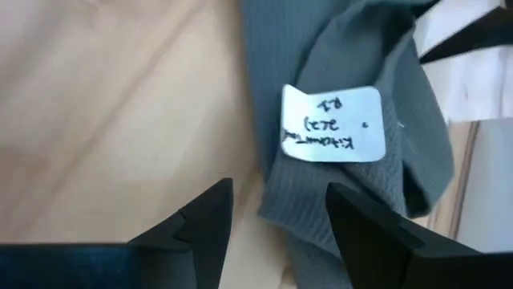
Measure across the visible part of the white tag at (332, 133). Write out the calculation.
True size: about 4.1 cm
Edges: (332, 161), (334, 90)
Size in the image = sqrt((334 - 332)^2 + (161 - 90)^2) = 71 px
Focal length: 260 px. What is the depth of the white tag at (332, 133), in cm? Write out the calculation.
Distance from the camera = focal length * true size / size in the image = 260 * 4.1 / 71 = 15.0 cm
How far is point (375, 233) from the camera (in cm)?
7.0
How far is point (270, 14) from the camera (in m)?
0.156
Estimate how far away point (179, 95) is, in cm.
12.8
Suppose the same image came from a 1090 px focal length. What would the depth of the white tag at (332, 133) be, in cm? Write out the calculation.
Distance from the camera = focal length * true size / size in the image = 1090 * 4.1 / 71 = 62.9 cm
